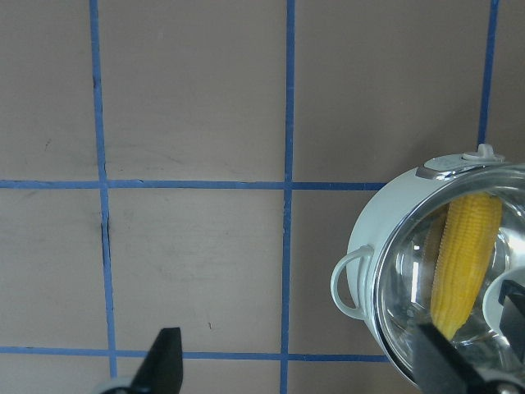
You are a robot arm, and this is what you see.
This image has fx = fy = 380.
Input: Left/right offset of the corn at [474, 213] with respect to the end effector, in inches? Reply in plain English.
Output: Taken left-right from the claw, the corn at [474, 213] is located 8.1 inches right.
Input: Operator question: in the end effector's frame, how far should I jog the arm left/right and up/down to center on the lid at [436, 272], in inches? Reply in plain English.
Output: In the gripper frame, pointing the fingers straight at the lid at [436, 272] calls for a shift of 7.2 inches right and 2.2 inches down.
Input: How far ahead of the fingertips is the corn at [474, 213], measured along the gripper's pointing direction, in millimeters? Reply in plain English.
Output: The axial distance from the jaws to the corn at [474, 213] is 237 millimeters.
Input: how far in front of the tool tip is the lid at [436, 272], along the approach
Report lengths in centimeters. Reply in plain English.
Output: Along where the gripper points, the separation between its tips and the lid at [436, 272] is 26.8 centimeters.
